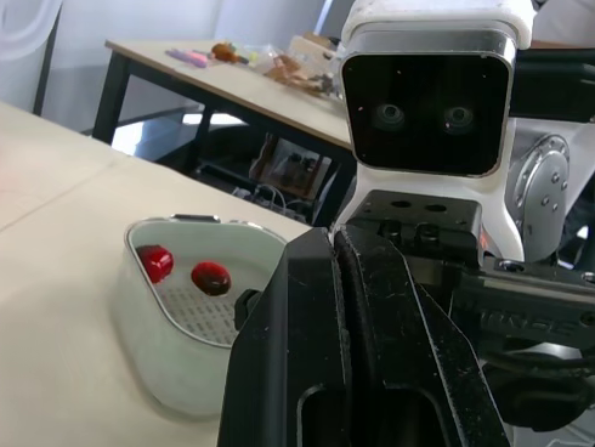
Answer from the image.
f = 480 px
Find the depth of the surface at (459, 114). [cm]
12 cm

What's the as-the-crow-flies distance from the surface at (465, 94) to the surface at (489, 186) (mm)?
41 mm

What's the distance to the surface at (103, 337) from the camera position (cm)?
35 cm

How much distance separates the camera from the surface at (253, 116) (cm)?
117 cm

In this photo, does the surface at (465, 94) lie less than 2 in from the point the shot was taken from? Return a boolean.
False

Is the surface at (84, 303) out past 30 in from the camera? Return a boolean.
False

